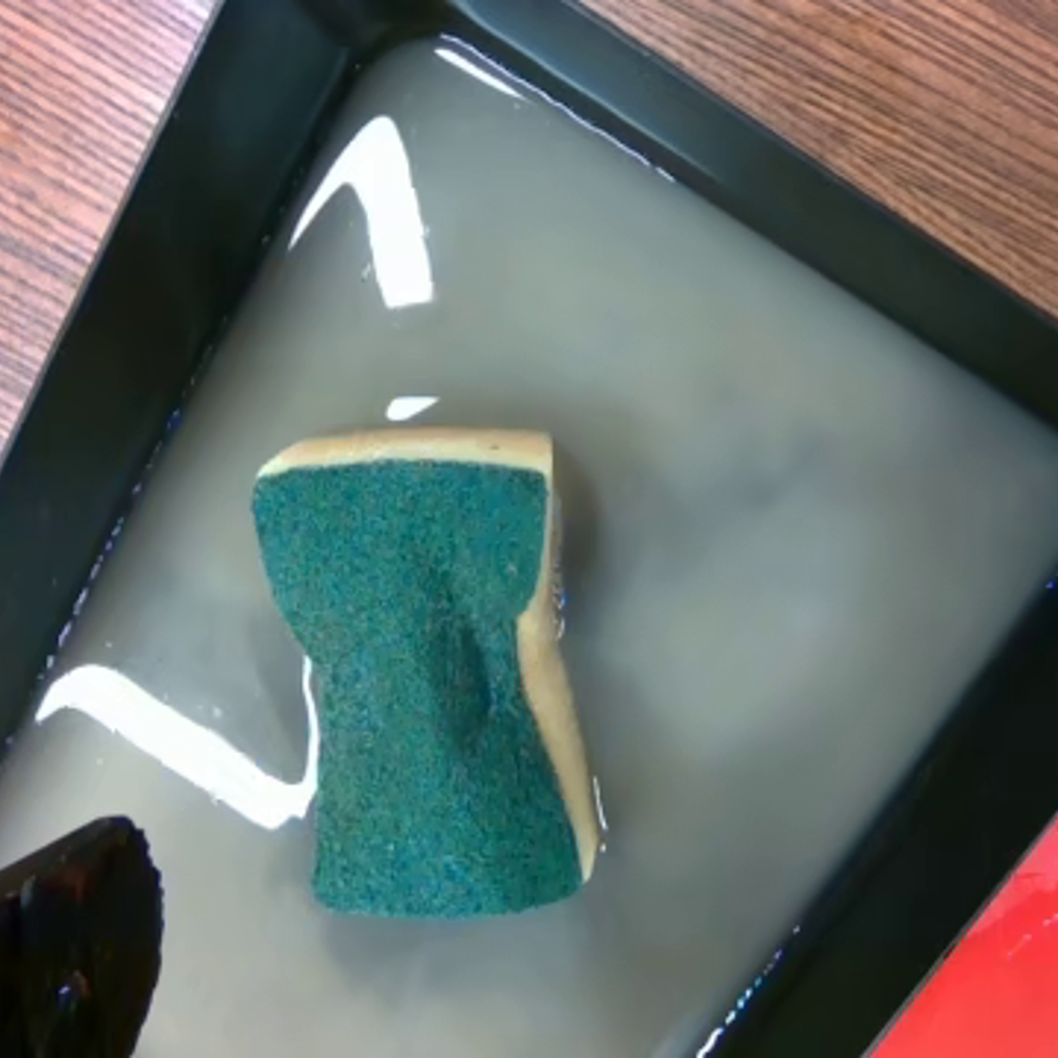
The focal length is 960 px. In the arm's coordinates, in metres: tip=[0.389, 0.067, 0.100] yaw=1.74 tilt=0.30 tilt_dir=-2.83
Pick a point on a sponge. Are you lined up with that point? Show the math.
Sponge: pixel (407, 515)
Spot straight below the gripper: (653, 606)
Error right in the picture ~ -0.044 m
Error up in the picture ~ 0.024 m
Picture right, in the arm's axes = (cos(yaw), sin(yaw)) = (cos(1.74), sin(1.74)) = (-0.168, 0.986)
Picture up, in the arm's axes = (-sin(yaw), cos(yaw)) = (-0.986, -0.168)
Move = error right * picture right + error up * picture up = -0.044 * (-0.168, 0.986) + 0.024 * (-0.986, -0.168) = (-0.016, -0.047) m
Goal = tip + move = (0.389, 0.067) + (-0.016, -0.047) = (0.373, 0.020) m
Length of the move = sqrt((-0.016)**2 + (-0.047)**2) = 0.050 m
Lined up (within 0.02 m)? 0.050 >= 0.02, so no
